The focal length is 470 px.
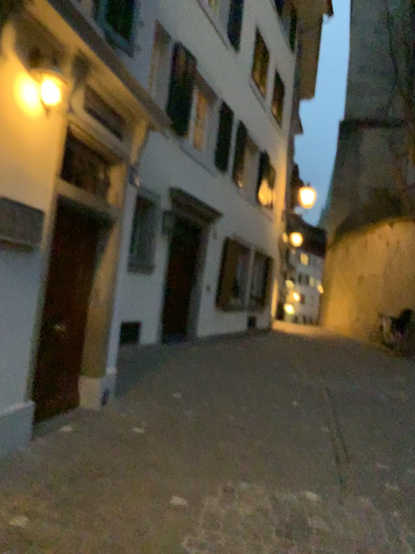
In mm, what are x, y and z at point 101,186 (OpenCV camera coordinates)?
(-997, -804, 4422)

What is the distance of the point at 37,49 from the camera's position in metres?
3.13

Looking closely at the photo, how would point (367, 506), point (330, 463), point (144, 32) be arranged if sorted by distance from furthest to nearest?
point (144, 32) > point (330, 463) > point (367, 506)

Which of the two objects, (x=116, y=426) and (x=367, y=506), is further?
(x=116, y=426)

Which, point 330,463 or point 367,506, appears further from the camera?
point 330,463

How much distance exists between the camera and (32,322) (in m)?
3.36

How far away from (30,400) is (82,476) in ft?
2.53

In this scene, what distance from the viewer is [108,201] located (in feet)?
15.0

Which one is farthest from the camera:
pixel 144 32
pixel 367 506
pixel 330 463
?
pixel 144 32

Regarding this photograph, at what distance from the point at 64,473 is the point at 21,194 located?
187 centimetres

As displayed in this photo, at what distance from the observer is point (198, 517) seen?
9.07 feet

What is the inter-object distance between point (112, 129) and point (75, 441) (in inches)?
106

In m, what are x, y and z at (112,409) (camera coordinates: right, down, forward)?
(-0.93, 1.36, 4.60)

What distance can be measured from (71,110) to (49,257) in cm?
114

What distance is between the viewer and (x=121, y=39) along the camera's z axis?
4.10 m

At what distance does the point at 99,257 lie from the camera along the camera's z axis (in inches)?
183

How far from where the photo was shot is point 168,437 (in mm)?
4023

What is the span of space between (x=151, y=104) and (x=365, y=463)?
388 centimetres

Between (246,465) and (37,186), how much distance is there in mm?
2627

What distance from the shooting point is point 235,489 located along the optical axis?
3203mm

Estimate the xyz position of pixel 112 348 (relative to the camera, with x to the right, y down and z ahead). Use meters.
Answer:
(-0.96, 0.79, 4.74)

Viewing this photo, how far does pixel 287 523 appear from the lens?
2.83 m
